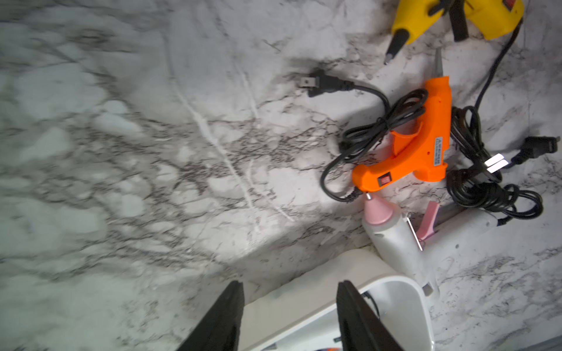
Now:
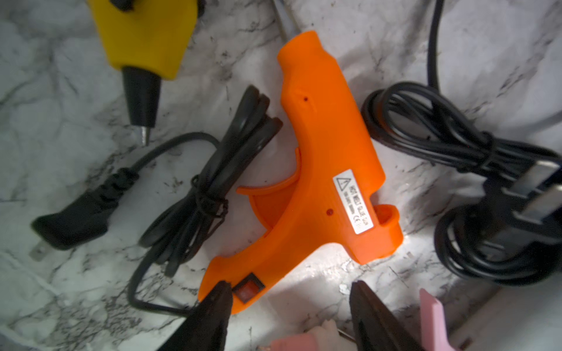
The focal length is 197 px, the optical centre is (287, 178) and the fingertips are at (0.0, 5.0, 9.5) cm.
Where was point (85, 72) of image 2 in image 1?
[355, 10]
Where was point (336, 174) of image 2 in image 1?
[437, 136]
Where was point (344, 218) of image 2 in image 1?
[432, 157]
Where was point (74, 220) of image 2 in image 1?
[324, 84]
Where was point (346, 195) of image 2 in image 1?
[436, 147]
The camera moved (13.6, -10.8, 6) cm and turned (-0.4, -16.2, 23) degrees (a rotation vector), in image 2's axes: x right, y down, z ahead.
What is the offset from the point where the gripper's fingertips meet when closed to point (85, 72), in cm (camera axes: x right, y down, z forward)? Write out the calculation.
Same point in image 1: (355, 10)
Lens distortion: small
With the camera's turn undone = (355, 10) rotated by (0.4, 16.2, -23) degrees = (340, -35)
Parallax in x = 340 - 85 = 255 px
Pixels from centre = 340 - 287 = 53 px
Depth = (focal length * move right - pixels from centre * move ahead) / parallax = (197 * 13.6 - 53 * 6) / 255 = (2679.2 - 318) / 255 = 2361.2 / 255 = 9.3 cm
Right of the camera ~ -9.6 cm
Down from the camera ~ -4.7 cm
From the fingertips = (right, down, depth) - fingertips = (-9.6, -4.7, 9.3) - (0.0, 5.0, 9.5) = (-9.6, -9.7, -0.2) cm
Would closing now pinch that exact spot? no
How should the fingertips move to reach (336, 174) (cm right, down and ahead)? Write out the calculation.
Same point in image 1: (437, 136)
Lens distortion: small
With the camera's turn undone = (437, 136) rotated by (0.4, 16.2, -23) degrees = (509, 36)
Parallax in x = 509 - 336 = 173 px
Pixels from centre = 509 - 287 = 222 px
Depth = (focal length * move right - pixels from centre * move ahead) / parallax = (197 * 13.6 - 222 * 6) / 173 = (2679.2 - 1332) / 173 = 1347.2 / 173 = 7.8 cm
Right of the camera = (x - centre x) * depth / focal length = (336 - 287) * 7.8 / 197 = 1.9 cm
Down from the camera = (y - centre y) * depth / focal length = (174 - 178) * 7.8 / 197 = -0.2 cm
From the fingertips = (right, down, depth) - fingertips = (1.9, -0.2, 7.8) - (0.0, 5.0, 9.5) = (1.9, -5.2, -1.7) cm
Would closing now pinch that exact spot? no
